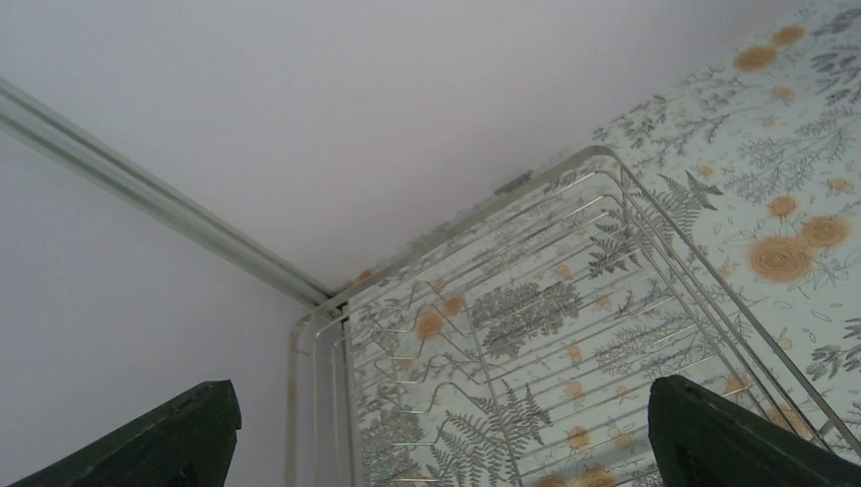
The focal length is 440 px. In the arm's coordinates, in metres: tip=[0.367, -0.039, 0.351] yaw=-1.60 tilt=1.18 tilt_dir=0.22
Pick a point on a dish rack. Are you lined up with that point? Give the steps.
Dish rack: at (476, 365)
Where the gripper would land if lowered straight down: below the image
Offset right in the image ≈ -0.154 m
Offset up in the image ≈ 0.166 m
Image right, in the arm's axes = (cos(yaw), sin(yaw)) = (cos(-1.60), sin(-1.60)) = (-0.029, -1.000)
Image up, in the arm's axes = (-sin(yaw), cos(yaw)) = (1.000, -0.029)
Move = offset right · image right + offset up · image up = -0.154 · (-0.029, -1.000) + 0.166 · (1.000, -0.029) = (0.170, 0.149) m
Target = tip + move = (0.367, -0.039) + (0.170, 0.149) = (0.537, 0.110) m
Distance to move = √(0.170² + 0.149²) = 0.226 m
Lined up (within 0.02 m)? 0.226 ≥ 0.02, so no
